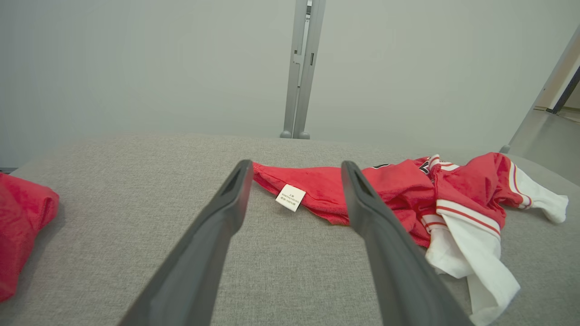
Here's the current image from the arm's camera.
The label measures 25 mm across.
The garment and the label sit about 113 mm from each other.
